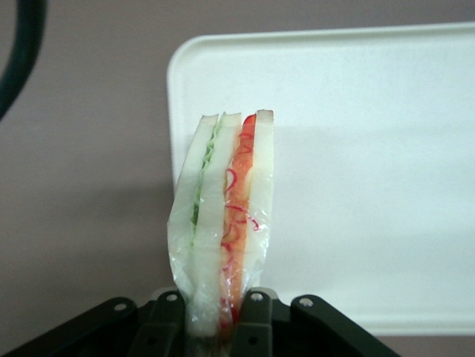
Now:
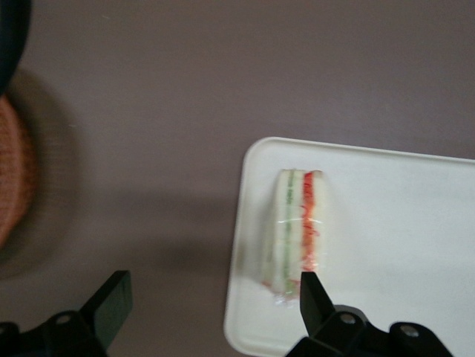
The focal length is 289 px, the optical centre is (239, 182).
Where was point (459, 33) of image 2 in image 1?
out of view
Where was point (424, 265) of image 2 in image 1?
[428, 182]
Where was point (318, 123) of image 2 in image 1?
[262, 10]
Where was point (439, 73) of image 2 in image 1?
out of view
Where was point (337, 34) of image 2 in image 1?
out of view
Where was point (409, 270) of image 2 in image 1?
[410, 193]
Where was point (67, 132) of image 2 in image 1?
out of view
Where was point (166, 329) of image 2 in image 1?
hidden
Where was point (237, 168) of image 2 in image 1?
[161, 93]
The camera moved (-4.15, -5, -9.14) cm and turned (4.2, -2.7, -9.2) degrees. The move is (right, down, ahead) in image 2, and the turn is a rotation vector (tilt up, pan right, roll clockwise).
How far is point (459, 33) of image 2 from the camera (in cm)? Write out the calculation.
Match in image 1: out of view, so can't triangulate
Depth ≈ 31.3 cm
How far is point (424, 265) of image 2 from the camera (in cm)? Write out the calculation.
Match in image 1: (428, 182)
Lens distortion: small
Corrected for the turn = (428, 182) rotated by (-4.2, 2.7, 9.2) degrees = (445, 236)
Disparity in y = 236 - 265 = -29 px
Pixels from centre = 236 - 182 = 54 px
Depth = (focal length · move down - pixels from centre · move ahead) / disparity = (289 · (-5) - 54 · (-9.14)) / (-29) = (-1445 - (-493.56)) / (-29) = -951.44 / (-29) = 32.8 cm
